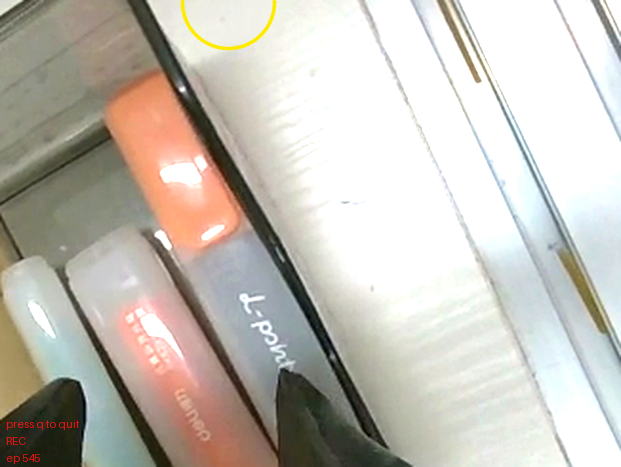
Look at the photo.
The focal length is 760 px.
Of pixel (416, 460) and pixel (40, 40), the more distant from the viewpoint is pixel (416, 460).
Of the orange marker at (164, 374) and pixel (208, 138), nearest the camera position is pixel (208, 138).
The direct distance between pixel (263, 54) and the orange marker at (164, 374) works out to 3 in.
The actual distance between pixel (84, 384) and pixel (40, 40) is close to 3 in.
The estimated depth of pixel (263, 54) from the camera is 8 in.
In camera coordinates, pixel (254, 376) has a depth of 7 in.
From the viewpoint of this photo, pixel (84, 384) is 7 in away.
